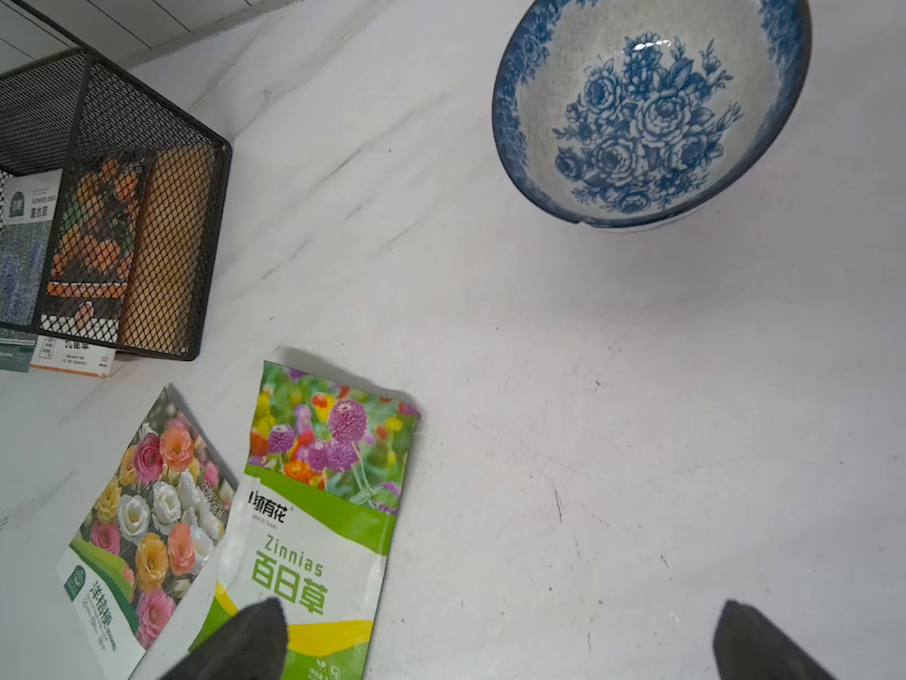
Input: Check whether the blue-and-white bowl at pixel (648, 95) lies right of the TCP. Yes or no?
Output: yes
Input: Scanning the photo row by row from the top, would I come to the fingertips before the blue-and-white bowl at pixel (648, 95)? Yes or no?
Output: no
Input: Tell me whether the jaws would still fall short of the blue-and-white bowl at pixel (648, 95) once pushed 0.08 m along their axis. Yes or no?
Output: yes
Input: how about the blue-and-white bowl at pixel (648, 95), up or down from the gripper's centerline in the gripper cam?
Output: up
